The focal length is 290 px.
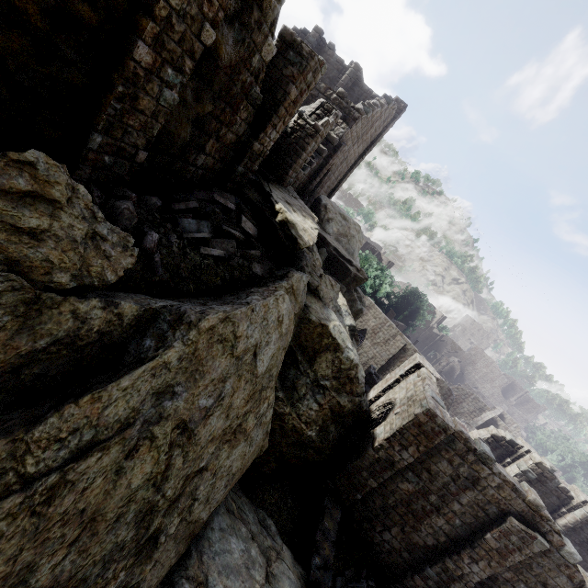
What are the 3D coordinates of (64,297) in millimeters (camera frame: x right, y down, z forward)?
(-2950, 41, 3783)

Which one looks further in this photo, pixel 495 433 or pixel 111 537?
pixel 495 433

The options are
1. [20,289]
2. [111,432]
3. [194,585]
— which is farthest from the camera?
[194,585]

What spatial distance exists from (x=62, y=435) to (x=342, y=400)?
978 cm

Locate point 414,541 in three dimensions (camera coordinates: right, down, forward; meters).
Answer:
(5.14, 10.53, 12.50)

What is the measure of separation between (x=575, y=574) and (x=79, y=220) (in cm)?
1871

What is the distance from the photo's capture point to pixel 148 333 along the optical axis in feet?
16.1

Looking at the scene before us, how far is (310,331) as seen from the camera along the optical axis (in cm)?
1127

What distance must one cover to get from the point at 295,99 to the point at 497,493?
1616 centimetres

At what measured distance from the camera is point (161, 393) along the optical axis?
198 inches

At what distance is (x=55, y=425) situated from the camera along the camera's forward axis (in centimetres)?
357

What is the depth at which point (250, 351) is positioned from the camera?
7.10 m

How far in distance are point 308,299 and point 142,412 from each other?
8.36m

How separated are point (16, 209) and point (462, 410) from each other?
43800mm

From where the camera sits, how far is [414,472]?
1210 cm

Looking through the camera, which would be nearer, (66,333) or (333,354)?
(66,333)

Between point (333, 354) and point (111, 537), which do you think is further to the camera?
point (333, 354)

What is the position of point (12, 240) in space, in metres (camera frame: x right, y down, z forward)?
(-3.06, -0.58, 3.20)

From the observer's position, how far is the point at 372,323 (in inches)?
1436

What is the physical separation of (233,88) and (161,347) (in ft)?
22.3

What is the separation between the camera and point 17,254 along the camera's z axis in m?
3.27

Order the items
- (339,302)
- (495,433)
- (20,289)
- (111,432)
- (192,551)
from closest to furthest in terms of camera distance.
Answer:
1. (20,289)
2. (111,432)
3. (192,551)
4. (339,302)
5. (495,433)

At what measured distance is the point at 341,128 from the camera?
1786cm
